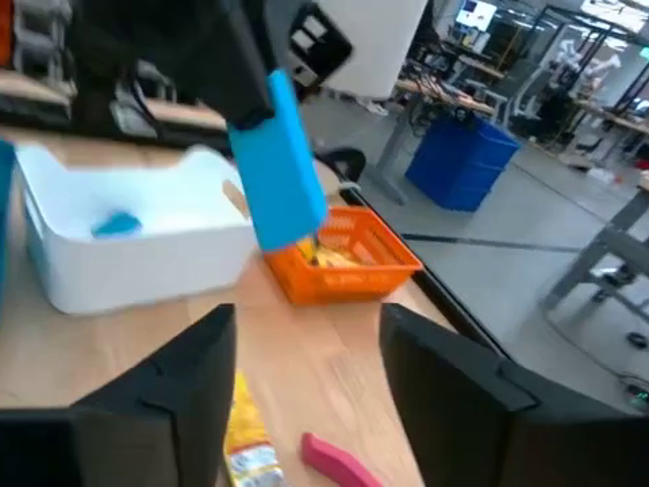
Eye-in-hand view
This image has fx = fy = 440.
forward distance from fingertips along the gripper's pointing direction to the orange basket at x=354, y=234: 415 millimetres
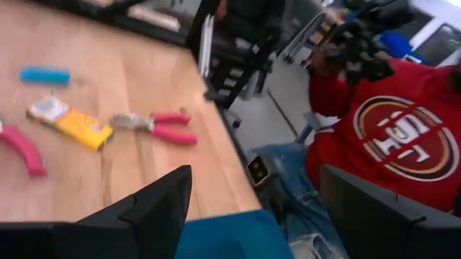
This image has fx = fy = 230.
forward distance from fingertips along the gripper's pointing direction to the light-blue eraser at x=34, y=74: 242 millimetres
